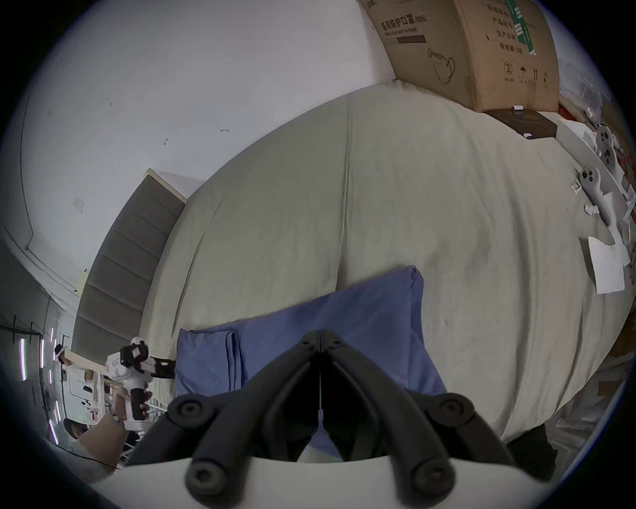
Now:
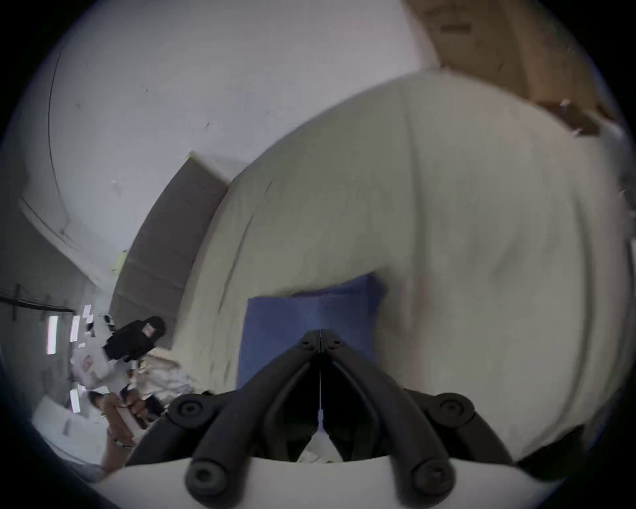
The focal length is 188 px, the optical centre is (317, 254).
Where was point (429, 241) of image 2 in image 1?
[353, 262]
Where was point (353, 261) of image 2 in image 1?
[286, 283]
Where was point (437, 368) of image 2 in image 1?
hidden
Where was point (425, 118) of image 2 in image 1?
[366, 137]
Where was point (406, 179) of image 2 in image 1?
[338, 201]
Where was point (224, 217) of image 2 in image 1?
[179, 237]
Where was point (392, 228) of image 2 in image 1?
[320, 250]
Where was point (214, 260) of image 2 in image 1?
[169, 281]
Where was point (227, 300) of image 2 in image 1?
[181, 322]
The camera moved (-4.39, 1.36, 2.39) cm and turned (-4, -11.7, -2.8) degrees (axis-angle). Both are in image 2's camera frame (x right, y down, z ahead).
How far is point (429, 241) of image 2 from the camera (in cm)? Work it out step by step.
Same point in image 1: (353, 262)
Lens distortion: too large to triangulate
Depth ≈ 21.2 cm
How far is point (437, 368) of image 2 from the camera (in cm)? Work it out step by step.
Same point in image 1: hidden, so can't triangulate
Depth ≈ 14.2 cm
